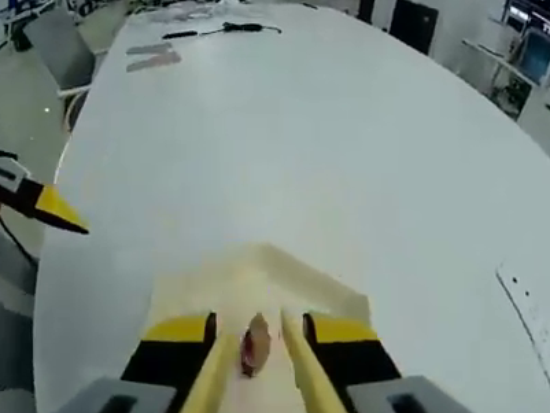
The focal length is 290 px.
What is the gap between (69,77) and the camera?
0.956 meters

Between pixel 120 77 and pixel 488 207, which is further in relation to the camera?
pixel 120 77

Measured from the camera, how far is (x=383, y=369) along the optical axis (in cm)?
6.9

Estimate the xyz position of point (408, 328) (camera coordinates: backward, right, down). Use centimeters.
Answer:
(-26.6, 14.2, 13.2)

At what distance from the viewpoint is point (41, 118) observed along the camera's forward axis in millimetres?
1865

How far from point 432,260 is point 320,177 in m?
0.193

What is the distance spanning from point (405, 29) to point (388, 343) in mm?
2729

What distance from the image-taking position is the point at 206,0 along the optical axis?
123.6cm

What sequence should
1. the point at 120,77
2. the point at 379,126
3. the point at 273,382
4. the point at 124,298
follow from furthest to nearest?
the point at 120,77
the point at 379,126
the point at 124,298
the point at 273,382

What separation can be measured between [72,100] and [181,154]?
104.6 centimetres

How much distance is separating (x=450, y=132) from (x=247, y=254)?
0.536 meters

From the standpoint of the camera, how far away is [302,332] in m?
0.099

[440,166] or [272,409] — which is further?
[440,166]

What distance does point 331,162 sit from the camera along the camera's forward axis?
42.9cm

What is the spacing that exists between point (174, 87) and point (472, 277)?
64.2cm

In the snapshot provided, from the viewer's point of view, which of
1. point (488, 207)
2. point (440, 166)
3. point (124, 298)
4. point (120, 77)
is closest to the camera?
point (124, 298)

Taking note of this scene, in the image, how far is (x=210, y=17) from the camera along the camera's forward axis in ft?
3.334

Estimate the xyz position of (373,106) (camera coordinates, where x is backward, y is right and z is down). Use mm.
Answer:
(-570, 214, -212)

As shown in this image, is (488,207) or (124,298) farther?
(488,207)

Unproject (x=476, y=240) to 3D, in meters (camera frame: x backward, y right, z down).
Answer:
(-0.350, 0.298, 0.055)

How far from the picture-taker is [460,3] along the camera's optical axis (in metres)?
1.720

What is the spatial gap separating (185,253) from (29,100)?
3256 mm

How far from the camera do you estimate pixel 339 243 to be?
335 millimetres
